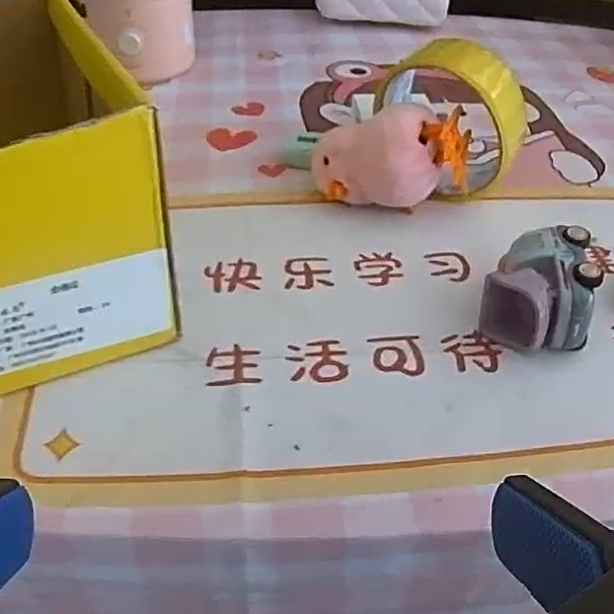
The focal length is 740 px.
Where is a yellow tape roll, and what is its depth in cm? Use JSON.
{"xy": [473, 64], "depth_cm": 37.6}
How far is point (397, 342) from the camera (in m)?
0.33
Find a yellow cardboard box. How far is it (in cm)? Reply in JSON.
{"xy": [2, 256], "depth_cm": 26.4}
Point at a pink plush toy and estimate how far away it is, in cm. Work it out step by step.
Pixel: (391, 158)
Edges: (314, 148), (464, 160)
Apparent size = √((464 - 314)² + (160 - 148)²) = 150 px
Physical size ≈ 8.3 cm
Depth = focal length × physical size / apparent size = 740 × 8.3 / 150 = 40.9 cm
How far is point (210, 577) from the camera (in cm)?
26.6
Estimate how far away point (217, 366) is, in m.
0.32
